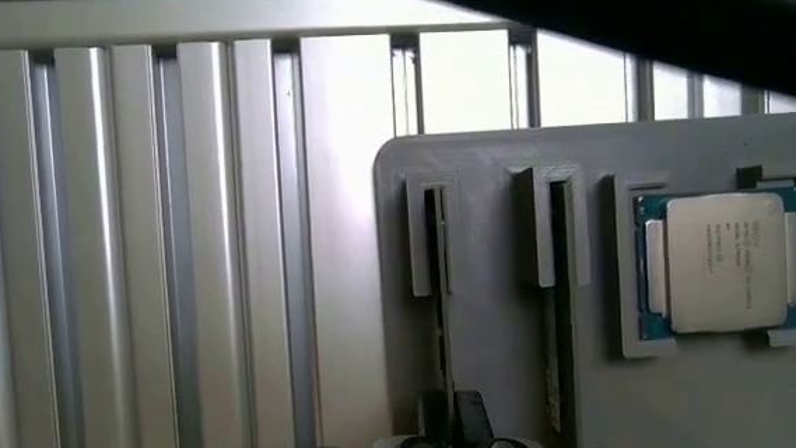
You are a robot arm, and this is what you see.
Exceeds 2 cm in width: the silver processor chip? Yep.
